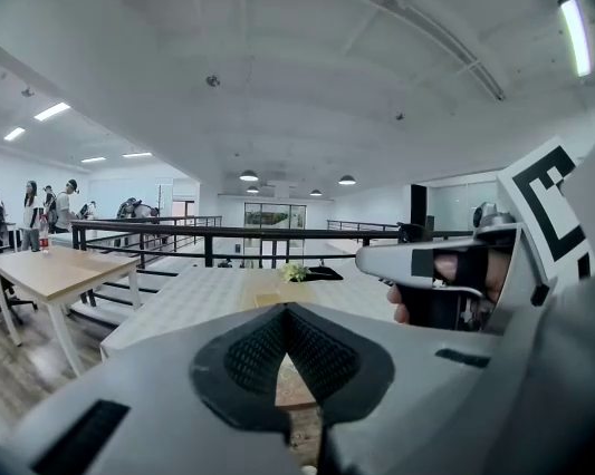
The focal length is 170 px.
Answer this for the image: the container @ (270, 296) closer to the camera than point (210, 309)? Yes or no?
=> No
Answer this for the image: point (392, 277) closer to the camera than point (383, 115)? Yes or no?
=> Yes
Answer this for the image: point (304, 102) closer to the camera than point (405, 271)? Yes or no?
=> No
